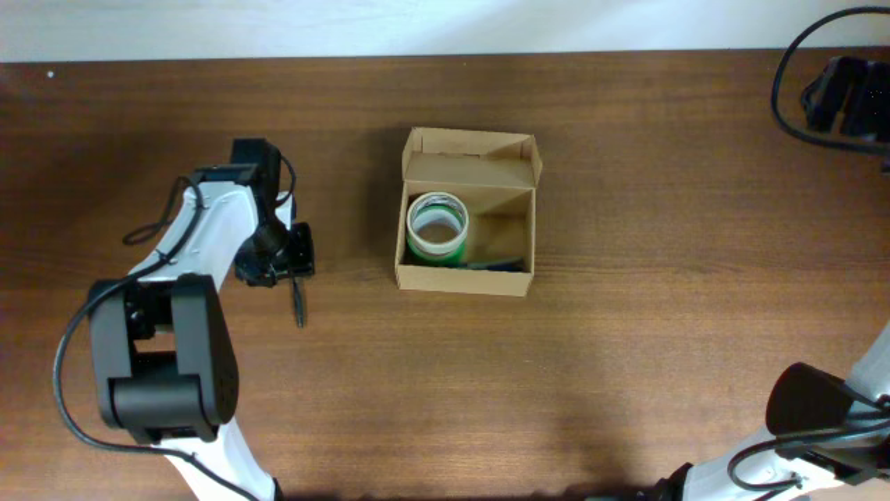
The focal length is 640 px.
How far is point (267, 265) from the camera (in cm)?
80.9
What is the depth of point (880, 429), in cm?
41.3
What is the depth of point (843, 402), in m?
0.42
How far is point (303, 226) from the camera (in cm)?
84.8
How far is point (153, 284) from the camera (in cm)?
50.0
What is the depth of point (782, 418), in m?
0.50
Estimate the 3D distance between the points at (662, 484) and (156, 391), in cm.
54.5
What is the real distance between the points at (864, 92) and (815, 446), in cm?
30.8
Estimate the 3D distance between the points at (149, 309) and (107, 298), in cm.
3.8
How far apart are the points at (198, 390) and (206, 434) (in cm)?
4.7
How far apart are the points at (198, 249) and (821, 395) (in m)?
0.50
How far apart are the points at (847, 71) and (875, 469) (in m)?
0.34
